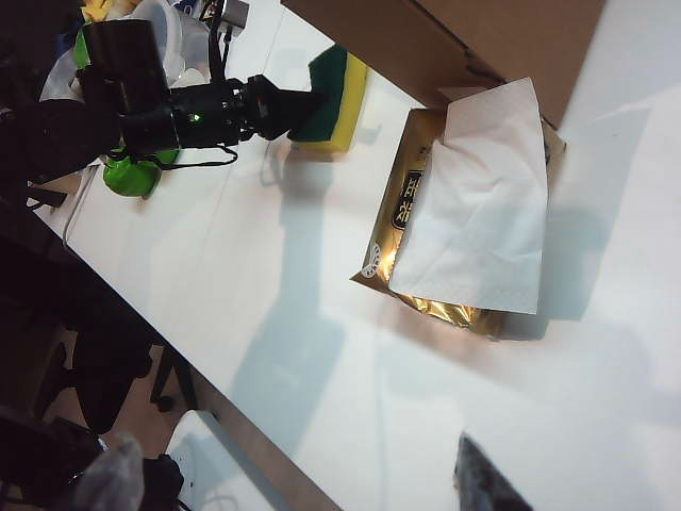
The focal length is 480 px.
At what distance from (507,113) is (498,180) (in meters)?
0.038

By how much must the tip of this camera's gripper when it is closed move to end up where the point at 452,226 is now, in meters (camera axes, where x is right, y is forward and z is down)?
(0.073, 0.195, -0.054)

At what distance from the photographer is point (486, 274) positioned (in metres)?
0.276

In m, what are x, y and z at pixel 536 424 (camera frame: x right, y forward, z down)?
(0.111, 0.284, 0.100)

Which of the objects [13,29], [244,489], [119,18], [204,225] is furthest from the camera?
[13,29]

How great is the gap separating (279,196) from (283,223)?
3.7 centimetres

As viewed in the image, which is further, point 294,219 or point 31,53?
point 31,53

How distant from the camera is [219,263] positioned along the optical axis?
0.607 m

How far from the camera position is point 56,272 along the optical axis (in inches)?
67.83

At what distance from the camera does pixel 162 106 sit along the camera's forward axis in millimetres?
442

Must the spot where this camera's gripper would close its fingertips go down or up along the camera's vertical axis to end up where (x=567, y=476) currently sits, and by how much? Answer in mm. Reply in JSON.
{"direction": "down", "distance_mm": 84}

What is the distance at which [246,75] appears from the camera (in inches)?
27.10

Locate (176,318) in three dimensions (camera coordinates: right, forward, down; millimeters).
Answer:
(-230, 655, 88)

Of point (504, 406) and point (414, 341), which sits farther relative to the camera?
point (414, 341)

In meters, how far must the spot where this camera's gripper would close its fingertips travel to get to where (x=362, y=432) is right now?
0.299

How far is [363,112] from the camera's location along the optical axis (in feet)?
1.562

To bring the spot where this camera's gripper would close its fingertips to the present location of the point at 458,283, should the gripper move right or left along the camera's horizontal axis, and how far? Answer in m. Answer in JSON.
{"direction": "right", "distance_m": 0.074}

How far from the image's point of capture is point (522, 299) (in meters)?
0.273

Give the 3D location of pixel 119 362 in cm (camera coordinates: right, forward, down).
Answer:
(-83.1, 178.2, 39.7)

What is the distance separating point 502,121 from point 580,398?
0.530ft

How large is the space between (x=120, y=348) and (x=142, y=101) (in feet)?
5.089

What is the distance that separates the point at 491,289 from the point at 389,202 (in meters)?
0.092

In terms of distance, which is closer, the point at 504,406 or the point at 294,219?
the point at 504,406

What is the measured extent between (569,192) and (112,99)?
37.7 centimetres

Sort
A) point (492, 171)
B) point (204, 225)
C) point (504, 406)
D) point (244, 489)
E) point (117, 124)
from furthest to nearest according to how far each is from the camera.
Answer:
point (204, 225)
point (244, 489)
point (117, 124)
point (504, 406)
point (492, 171)

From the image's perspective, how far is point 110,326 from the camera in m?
1.752

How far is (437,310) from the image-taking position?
0.955ft
